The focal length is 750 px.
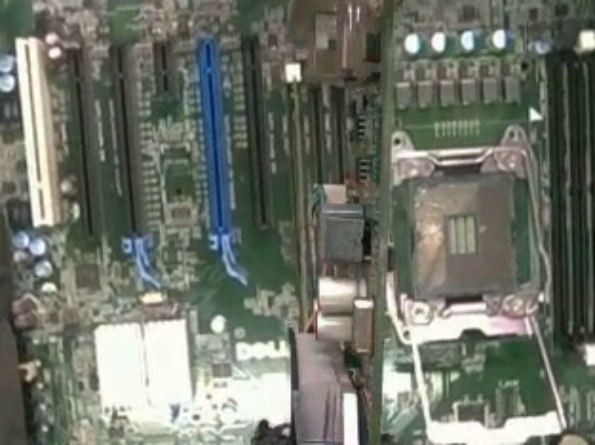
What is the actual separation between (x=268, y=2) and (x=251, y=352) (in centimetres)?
16.8

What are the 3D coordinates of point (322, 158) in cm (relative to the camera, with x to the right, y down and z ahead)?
(1.2, -3.0, 35.7)

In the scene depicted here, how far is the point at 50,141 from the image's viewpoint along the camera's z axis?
349 mm

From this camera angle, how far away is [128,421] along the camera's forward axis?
1.208 feet

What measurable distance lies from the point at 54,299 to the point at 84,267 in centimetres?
2.2

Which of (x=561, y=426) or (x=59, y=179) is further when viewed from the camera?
(x=59, y=179)

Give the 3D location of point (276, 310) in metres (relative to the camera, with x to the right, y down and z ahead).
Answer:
(-0.010, 0.043, 0.366)

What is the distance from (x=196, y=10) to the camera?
0.352 metres

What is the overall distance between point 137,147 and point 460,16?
0.542 feet

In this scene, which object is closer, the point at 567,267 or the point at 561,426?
the point at 561,426

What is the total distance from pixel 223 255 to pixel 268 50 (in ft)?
0.325

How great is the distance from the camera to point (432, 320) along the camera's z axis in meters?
0.362

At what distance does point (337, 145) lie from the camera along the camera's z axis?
35.7 centimetres

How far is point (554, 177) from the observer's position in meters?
0.361

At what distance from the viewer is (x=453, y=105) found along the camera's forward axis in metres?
0.359

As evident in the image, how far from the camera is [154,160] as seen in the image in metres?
0.357
